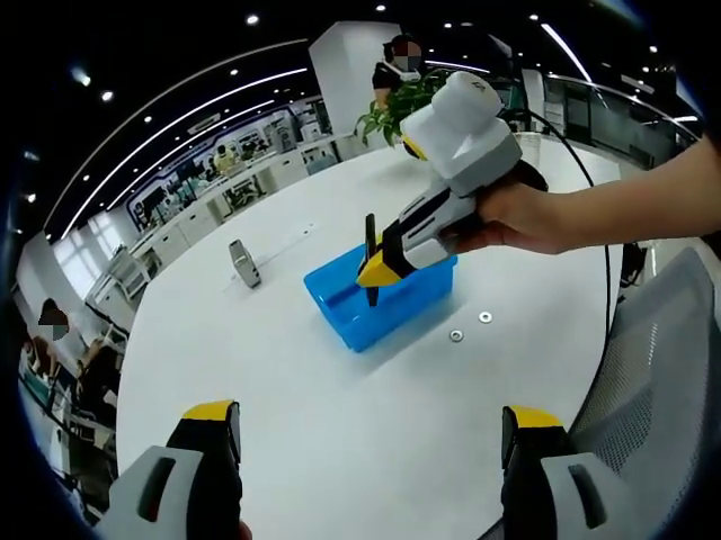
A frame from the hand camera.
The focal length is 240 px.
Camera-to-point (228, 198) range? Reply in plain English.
It's roughly 148.1 inches from the lens.
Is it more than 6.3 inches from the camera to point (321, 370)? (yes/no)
Yes
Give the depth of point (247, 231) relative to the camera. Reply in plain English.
About 26.2 inches from the camera.
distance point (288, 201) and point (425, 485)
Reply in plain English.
Estimated: 33.1 inches.
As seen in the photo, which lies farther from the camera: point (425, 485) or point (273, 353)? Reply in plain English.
Point (273, 353) sits farther back.
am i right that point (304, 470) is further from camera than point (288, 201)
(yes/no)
No
